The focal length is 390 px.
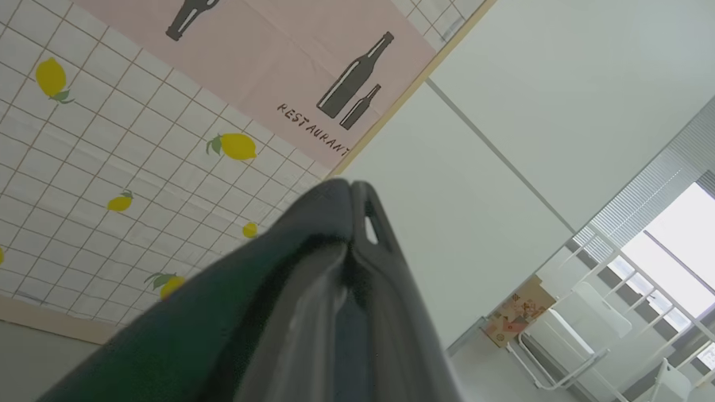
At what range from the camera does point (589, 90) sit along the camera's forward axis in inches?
43.98

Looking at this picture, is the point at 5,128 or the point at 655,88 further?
the point at 655,88

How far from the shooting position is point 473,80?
95.2cm

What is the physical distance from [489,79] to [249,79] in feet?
2.083

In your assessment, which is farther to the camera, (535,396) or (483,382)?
(535,396)

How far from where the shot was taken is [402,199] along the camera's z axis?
1.074 metres

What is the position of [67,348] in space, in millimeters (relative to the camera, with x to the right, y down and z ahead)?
(-552, 283, 723)

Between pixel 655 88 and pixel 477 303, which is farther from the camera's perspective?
pixel 477 303

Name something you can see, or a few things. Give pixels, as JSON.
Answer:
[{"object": "bright window", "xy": [699, 252]}]

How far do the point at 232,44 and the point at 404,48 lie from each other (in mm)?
283

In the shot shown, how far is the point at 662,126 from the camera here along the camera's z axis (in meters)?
1.344

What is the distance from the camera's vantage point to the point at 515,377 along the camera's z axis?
232.4 centimetres

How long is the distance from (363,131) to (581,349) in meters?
2.862

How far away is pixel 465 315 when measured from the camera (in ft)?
5.006

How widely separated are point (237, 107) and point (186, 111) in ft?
0.250

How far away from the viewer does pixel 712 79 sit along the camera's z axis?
1302 millimetres

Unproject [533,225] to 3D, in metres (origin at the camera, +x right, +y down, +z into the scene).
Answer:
(0.590, 0.079, 1.369)

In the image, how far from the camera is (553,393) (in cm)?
254.5
